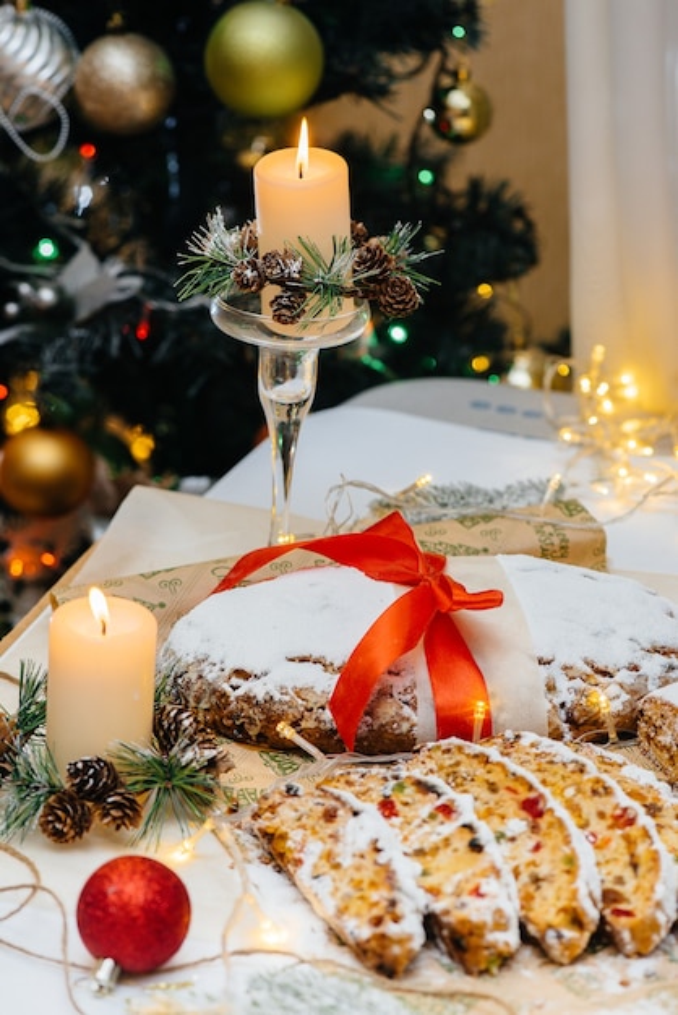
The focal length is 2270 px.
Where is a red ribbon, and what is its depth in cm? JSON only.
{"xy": [399, 623], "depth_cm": 133.0}
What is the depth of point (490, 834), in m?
1.19
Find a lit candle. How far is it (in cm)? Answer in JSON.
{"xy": [302, 197], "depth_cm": 139.0}
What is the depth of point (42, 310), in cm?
205.1
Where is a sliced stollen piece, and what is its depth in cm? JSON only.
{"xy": [527, 842], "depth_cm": 119.1}
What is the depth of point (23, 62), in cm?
191.0
